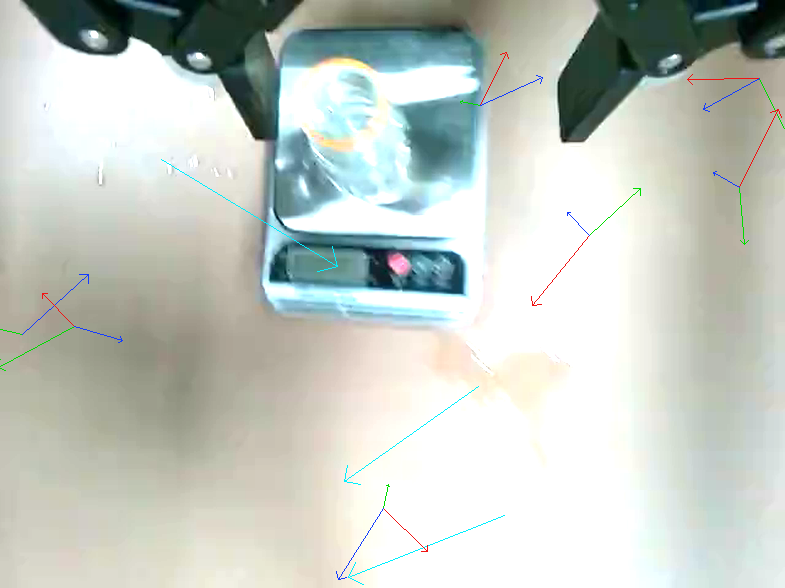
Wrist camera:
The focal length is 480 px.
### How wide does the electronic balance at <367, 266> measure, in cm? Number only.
16

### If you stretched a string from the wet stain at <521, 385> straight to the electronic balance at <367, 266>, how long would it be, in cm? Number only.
14

